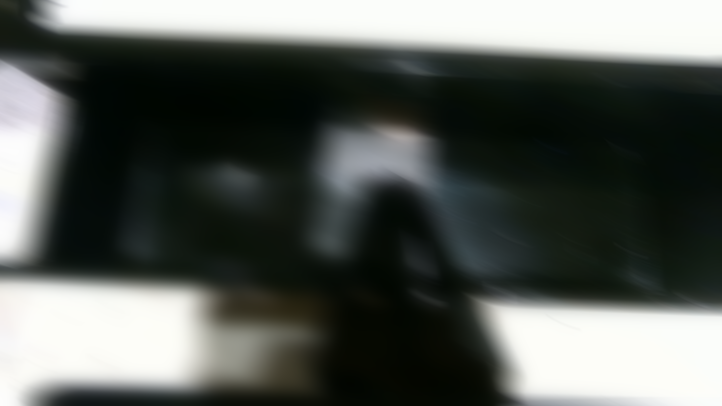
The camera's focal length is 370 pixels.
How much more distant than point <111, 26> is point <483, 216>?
5.6 cm
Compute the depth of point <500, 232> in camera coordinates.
14.9 cm
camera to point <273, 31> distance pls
9.4 cm
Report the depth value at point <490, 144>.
15.3 cm
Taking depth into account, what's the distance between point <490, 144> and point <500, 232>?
3.7 cm
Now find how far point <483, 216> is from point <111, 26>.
13.7 cm
